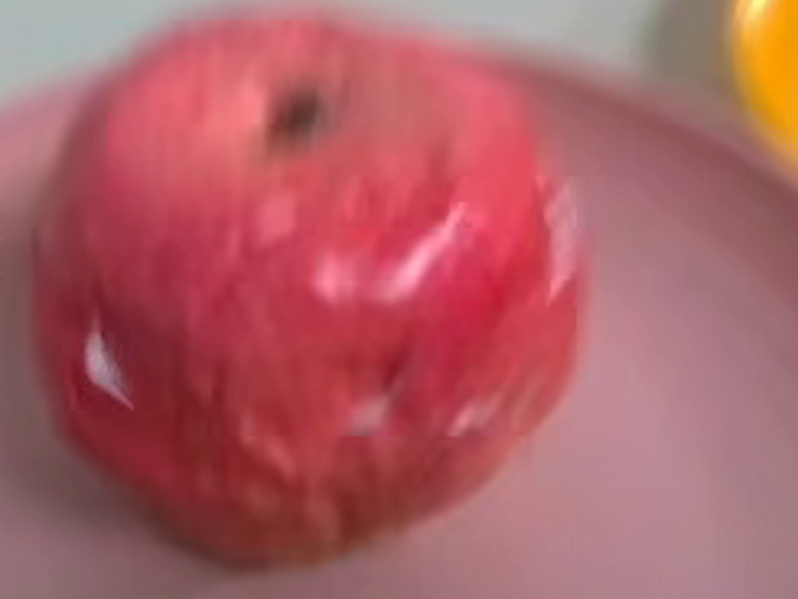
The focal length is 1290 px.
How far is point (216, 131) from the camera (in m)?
0.17
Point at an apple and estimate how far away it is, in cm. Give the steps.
Location: (311, 275)
Edges: (34, 286), (584, 286)
Size in pixels = 584 − 34 = 550 px
Physical size ≈ 7.7 cm
Distance = focal length × physical size ÷ size in pixels = 1290 × 7.7 ÷ 550 = 18.1 cm
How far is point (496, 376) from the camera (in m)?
0.17
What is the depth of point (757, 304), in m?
0.22
